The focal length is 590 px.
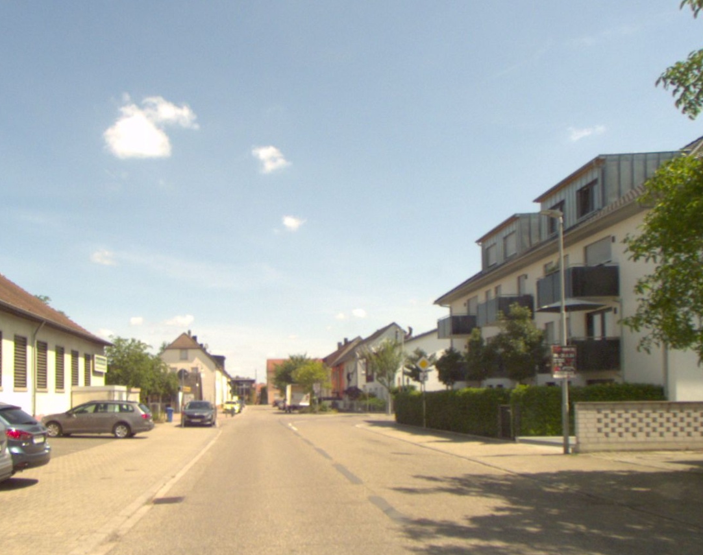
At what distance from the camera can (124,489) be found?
9729 mm

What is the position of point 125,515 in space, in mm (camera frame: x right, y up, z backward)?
(-3151, -3310, -7592)

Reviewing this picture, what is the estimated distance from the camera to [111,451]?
17.0 meters

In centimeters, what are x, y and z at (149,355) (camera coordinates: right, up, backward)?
(-1491, -552, -4234)

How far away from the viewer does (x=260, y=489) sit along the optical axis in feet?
34.8

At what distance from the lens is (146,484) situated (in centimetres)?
1045

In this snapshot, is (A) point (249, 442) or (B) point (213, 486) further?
(A) point (249, 442)

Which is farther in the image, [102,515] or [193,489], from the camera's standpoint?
[193,489]

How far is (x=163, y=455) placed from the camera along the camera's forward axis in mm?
15784

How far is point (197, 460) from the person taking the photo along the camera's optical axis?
49.7ft

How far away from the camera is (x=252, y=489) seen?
10086 millimetres

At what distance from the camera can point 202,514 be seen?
7.88m

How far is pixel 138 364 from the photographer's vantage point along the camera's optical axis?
4239cm

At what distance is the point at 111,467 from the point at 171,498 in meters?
4.75

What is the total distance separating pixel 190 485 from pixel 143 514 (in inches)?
110

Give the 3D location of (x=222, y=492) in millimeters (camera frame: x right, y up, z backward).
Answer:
(-2194, -3724, -9770)

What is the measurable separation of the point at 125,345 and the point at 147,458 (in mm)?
30070

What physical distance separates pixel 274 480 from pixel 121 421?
1215cm

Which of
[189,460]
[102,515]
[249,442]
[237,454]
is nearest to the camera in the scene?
[102,515]

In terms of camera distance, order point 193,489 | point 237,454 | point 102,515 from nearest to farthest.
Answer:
point 102,515 → point 193,489 → point 237,454

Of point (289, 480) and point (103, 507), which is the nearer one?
point (103, 507)

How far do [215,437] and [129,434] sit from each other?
3.58m

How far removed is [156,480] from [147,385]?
32.4 meters
